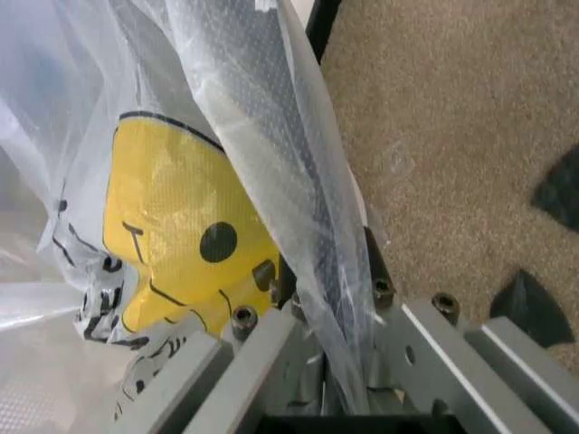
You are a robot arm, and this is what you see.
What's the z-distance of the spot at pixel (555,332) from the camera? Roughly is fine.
about 294 millimeters
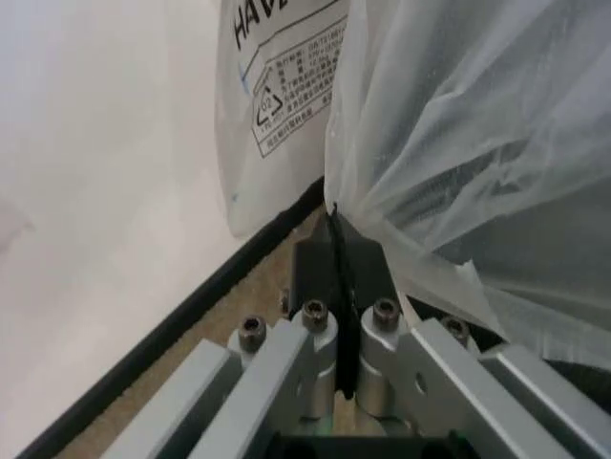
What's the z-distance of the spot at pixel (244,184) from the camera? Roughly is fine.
about 359 millimeters
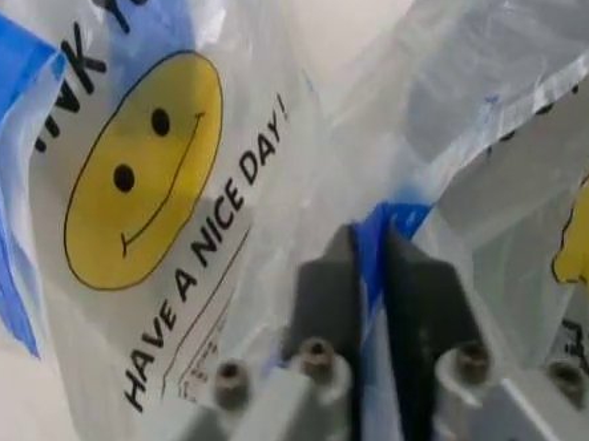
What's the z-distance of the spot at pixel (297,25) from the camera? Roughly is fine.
about 492 millimeters
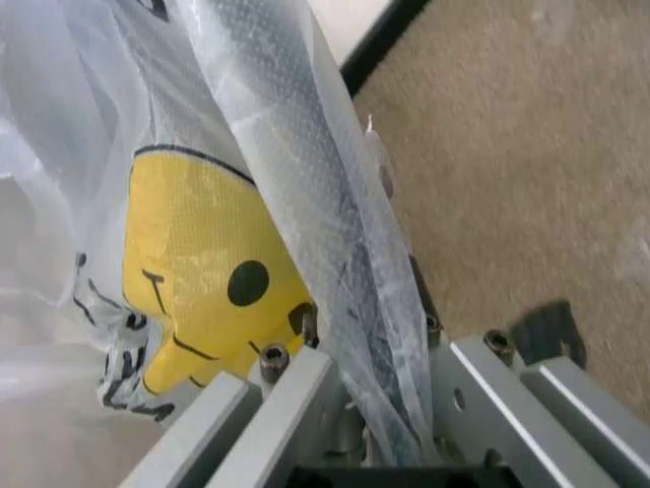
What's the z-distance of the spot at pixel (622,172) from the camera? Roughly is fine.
about 346 millimeters
